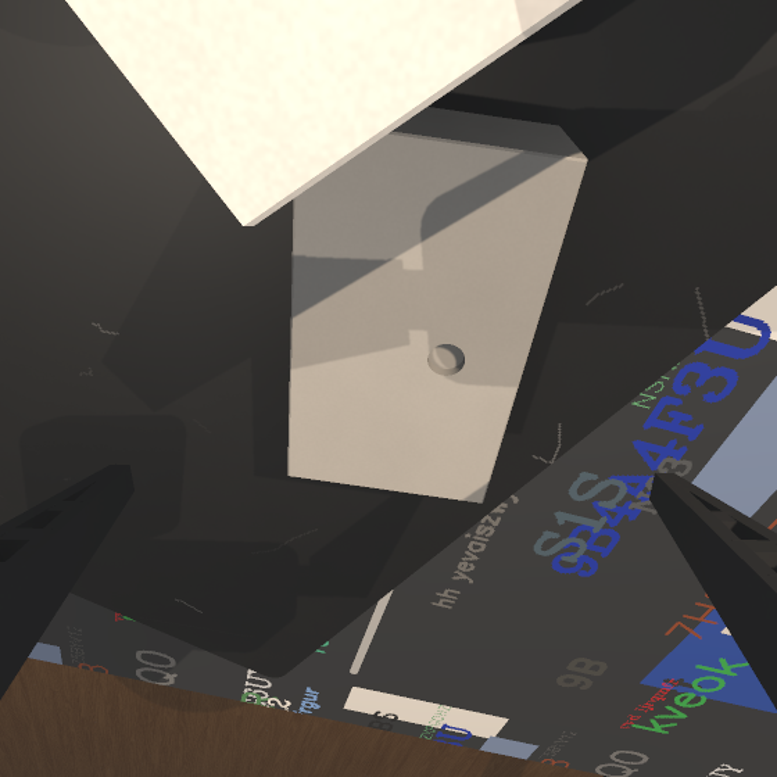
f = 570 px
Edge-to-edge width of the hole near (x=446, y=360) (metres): 0.01
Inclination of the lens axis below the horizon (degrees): 55
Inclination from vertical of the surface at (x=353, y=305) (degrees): 90
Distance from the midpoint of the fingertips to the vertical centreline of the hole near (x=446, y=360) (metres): 0.01
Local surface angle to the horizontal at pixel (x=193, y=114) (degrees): 0
